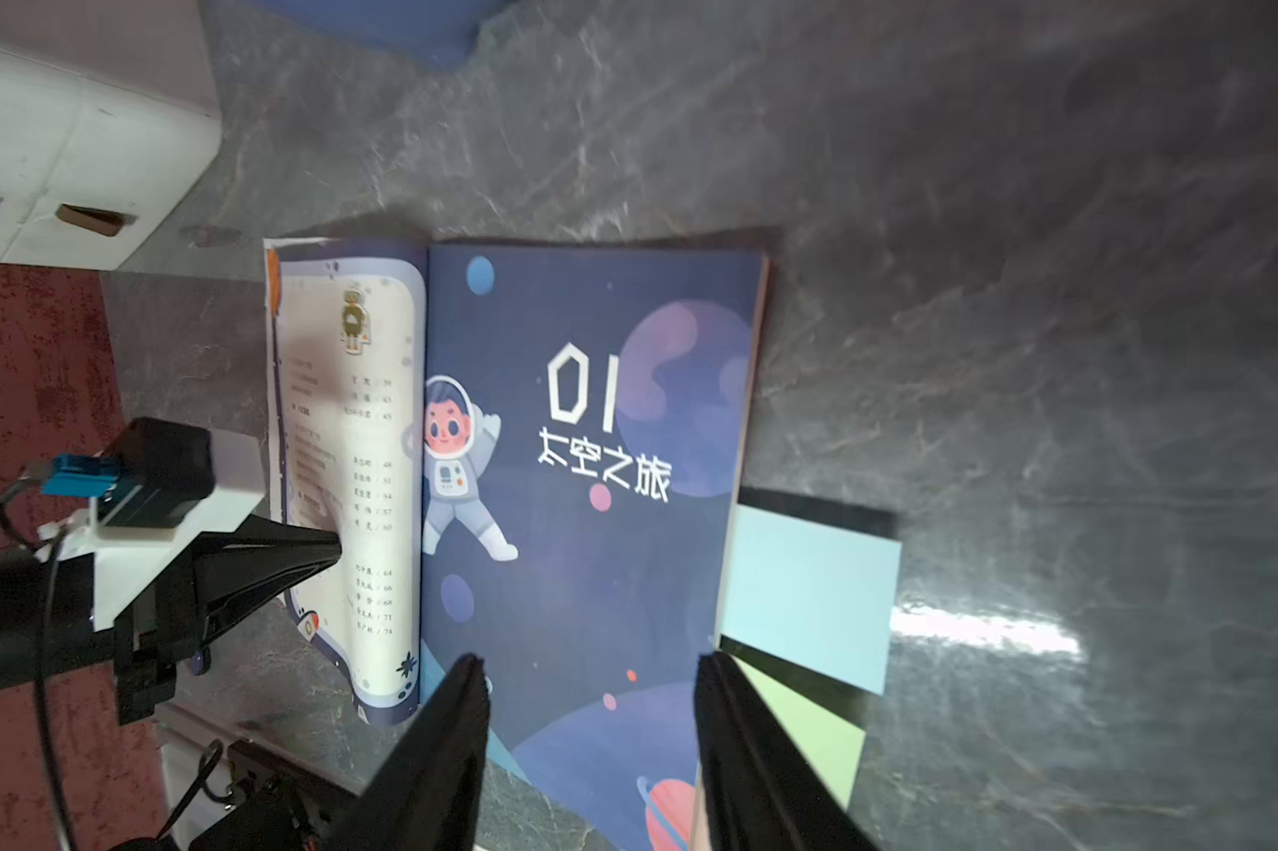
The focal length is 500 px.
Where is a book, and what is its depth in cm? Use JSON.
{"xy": [508, 394], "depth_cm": 25.4}
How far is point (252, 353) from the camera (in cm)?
38.5
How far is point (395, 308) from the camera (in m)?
0.267
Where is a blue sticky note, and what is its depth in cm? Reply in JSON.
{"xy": [809, 585], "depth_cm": 19.0}
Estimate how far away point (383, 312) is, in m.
0.267
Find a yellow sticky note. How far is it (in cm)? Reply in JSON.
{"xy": [828, 742], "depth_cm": 18.7}
